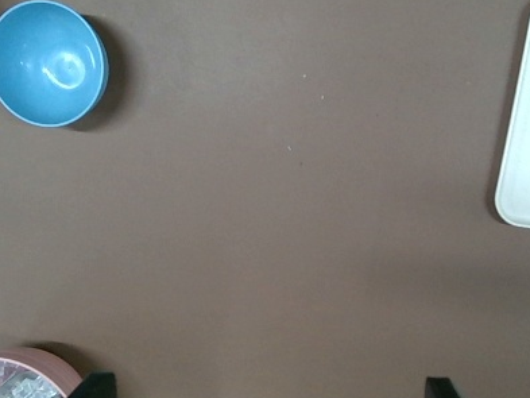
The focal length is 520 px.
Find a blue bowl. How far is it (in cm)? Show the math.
Position in the image: (47, 64)
Edge pixels: (3, 104), (86, 21)
Apparent size = √((86 - 3)² + (104 - 21)²) = 117 px
Actual size ≈ 13.4 cm
Depth = focal length × actual size / apparent size = 520 × 13.4 / 117 = 59.6 cm
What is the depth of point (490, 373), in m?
0.66
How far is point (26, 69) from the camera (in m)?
0.60
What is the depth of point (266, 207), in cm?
63.7
